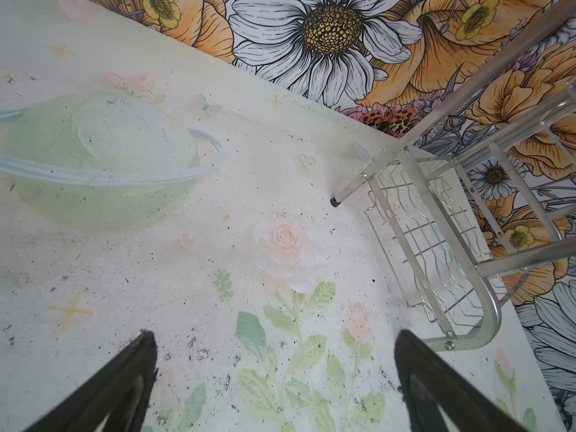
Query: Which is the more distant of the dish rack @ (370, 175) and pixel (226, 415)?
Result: In this photo, of the dish rack @ (370, 175) and pixel (226, 415), the more distant one is the dish rack @ (370, 175).
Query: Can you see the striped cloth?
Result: no
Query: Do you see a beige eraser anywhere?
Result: no
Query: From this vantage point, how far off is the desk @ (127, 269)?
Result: The desk @ (127, 269) has a depth from the camera of 9.8 in.
